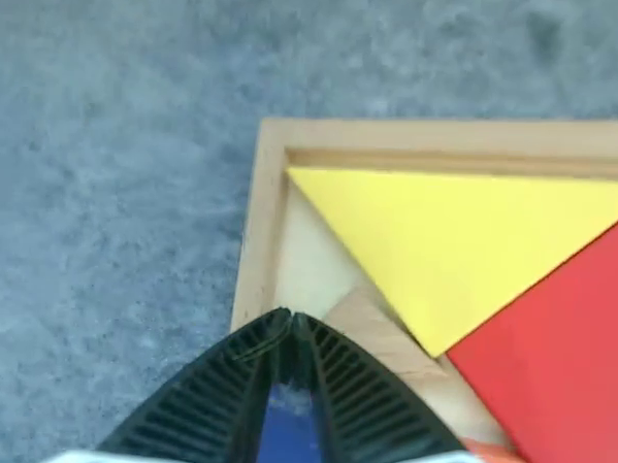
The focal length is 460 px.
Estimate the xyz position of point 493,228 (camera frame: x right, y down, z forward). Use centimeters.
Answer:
(4.8, -0.1, 11.9)

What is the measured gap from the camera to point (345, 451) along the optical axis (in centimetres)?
8.0

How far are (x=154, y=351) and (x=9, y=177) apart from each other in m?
0.096

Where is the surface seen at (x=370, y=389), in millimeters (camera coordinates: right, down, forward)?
(13, 32, 95)

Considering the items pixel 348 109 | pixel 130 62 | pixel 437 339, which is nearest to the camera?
pixel 437 339

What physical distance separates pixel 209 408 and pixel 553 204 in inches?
3.69

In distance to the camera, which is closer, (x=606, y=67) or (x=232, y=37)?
(x=606, y=67)

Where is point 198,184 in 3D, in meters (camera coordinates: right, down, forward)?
(-0.038, -0.016, 0.160)

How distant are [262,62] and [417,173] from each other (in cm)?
6.9

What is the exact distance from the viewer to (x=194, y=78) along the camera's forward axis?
16.7 cm

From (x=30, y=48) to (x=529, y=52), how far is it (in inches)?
7.46

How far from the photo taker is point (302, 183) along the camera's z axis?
138mm

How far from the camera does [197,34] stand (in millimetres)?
170

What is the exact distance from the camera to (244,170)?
155 mm

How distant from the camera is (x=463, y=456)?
0.077 m

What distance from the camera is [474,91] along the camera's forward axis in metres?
0.135

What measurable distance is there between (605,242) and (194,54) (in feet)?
0.467

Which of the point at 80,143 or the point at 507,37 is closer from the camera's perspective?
the point at 507,37

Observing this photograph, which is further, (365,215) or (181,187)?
(181,187)

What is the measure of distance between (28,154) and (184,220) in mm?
77

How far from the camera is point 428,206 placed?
0.412 ft

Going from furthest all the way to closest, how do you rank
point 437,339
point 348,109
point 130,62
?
1. point 130,62
2. point 348,109
3. point 437,339

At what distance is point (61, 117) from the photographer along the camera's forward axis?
18.3cm
